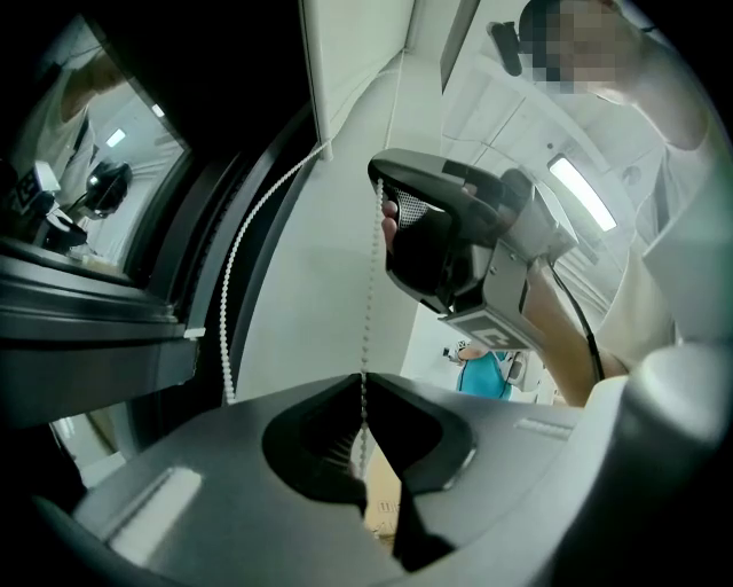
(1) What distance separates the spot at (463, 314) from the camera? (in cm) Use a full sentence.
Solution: The spot at (463, 314) has a depth from the camera of 11.3cm.
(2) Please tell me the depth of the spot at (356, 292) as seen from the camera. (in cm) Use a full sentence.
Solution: The estimated depth of the spot at (356, 292) from the camera is 23.5cm.
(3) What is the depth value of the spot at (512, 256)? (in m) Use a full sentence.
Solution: The spot at (512, 256) appears at a camera distance of 0.091m.
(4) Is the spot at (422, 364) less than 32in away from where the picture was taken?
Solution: No.
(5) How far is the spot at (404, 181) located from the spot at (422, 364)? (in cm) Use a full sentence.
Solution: The distance of the spot at (404, 181) from the spot at (422, 364) is about 196.1cm.
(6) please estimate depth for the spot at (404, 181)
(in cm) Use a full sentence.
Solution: The camera is separated from the spot at (404, 181) by 11.5cm.
